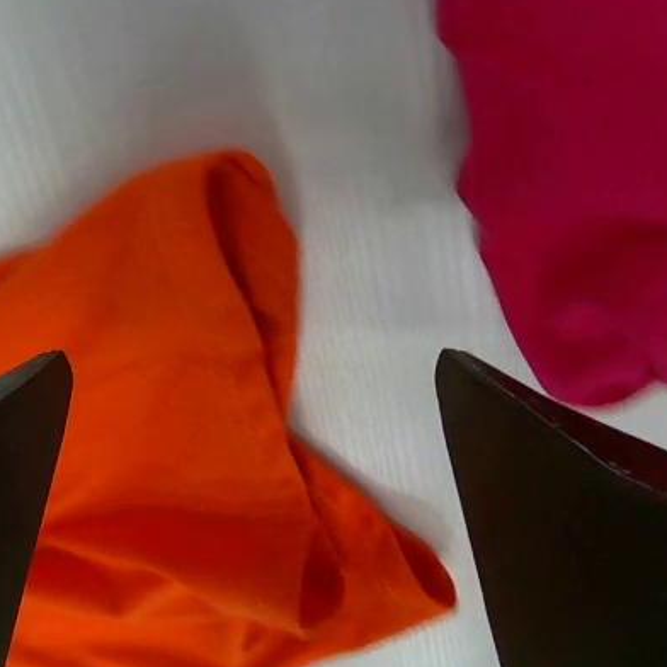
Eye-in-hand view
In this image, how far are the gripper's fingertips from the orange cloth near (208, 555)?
4 inches.
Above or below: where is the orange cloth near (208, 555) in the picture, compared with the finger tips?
Below.
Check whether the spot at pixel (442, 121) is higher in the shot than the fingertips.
Yes.
